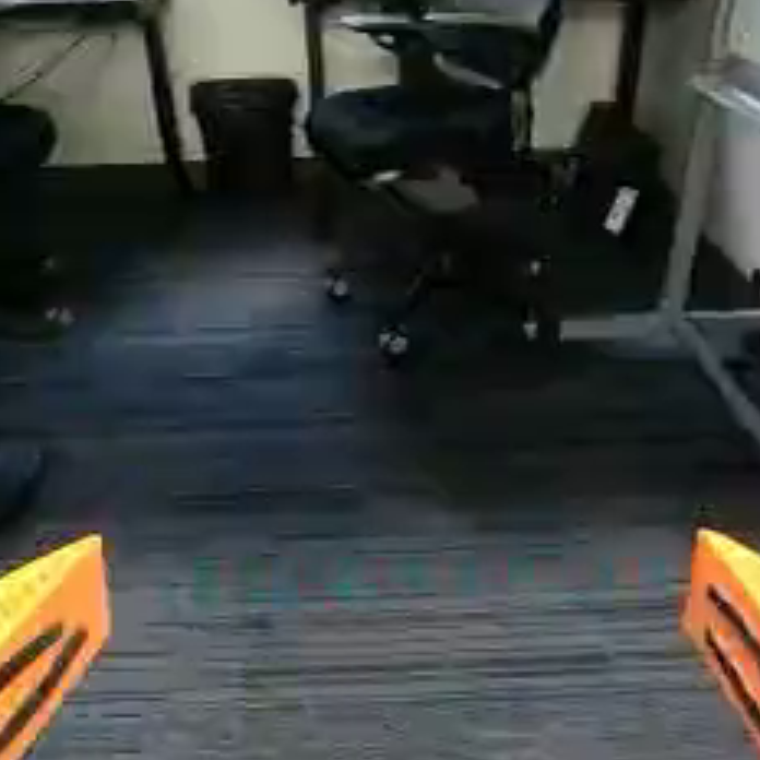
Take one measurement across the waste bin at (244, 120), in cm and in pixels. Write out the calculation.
True size ≈ 41.5 cm
Edges: (244, 76), (244, 194)
Size in pixels = 194 - 76 = 118 px
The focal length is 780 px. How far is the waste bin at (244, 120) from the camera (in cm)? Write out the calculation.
Distance from the camera = focal length · true size / size in pixels = 780 · 41.5 / 118 = 274.3 cm
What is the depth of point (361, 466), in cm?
159.7
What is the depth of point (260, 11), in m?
2.819
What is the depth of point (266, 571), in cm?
136.9
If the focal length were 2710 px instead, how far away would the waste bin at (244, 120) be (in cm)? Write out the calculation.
Distance from the camera = focal length · true size / size in pixels = 2710 · 41.5 / 118 = 953.1 cm
